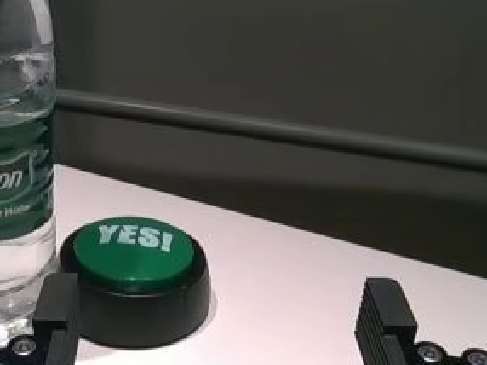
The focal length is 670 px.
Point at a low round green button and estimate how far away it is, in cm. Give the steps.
Pixel: (131, 254)
Endpoints: (75, 254), (193, 254)
Span in pixels = 193 - 75 = 118 px
Physical span ~ 5.8 cm
Depth = focal length * physical span / span in pixels = 670 * 5.8 / 118 = 32.9 cm
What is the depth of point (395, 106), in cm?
83.2
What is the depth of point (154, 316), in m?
0.317
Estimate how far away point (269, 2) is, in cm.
81.5
